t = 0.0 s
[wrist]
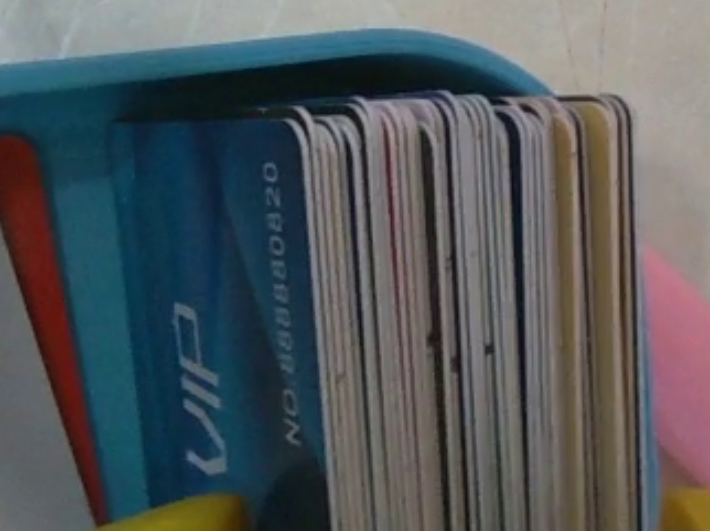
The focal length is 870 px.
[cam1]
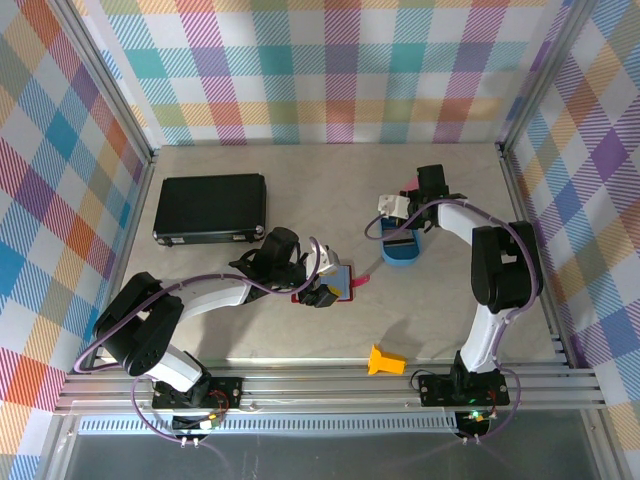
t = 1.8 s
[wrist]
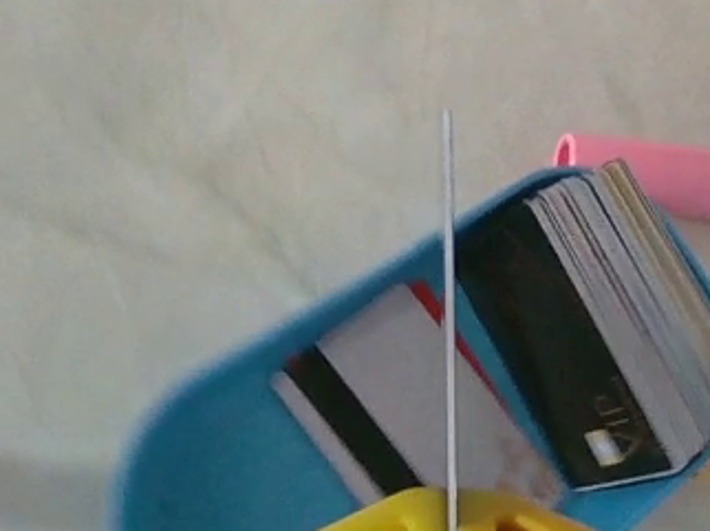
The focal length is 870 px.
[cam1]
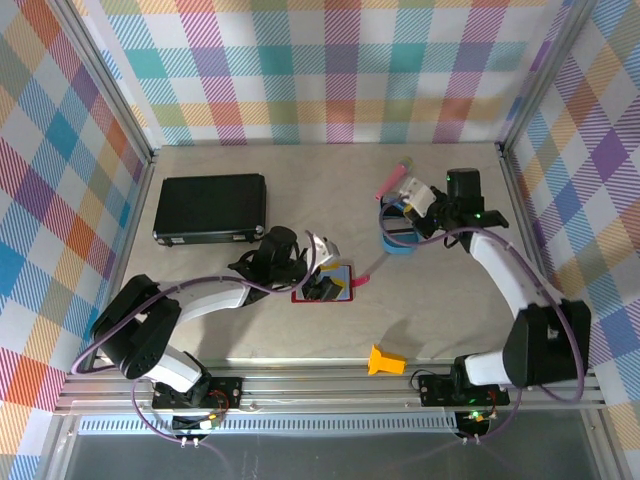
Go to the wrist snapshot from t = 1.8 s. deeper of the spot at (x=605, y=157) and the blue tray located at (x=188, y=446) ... the spot at (x=605, y=157)
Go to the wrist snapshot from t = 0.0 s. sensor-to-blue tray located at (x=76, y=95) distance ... 118 mm
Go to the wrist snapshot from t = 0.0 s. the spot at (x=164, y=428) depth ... 121 mm
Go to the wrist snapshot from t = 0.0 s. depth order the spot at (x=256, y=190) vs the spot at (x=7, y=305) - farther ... the spot at (x=7, y=305)
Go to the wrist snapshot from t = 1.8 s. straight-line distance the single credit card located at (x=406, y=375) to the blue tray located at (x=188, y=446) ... 69 mm
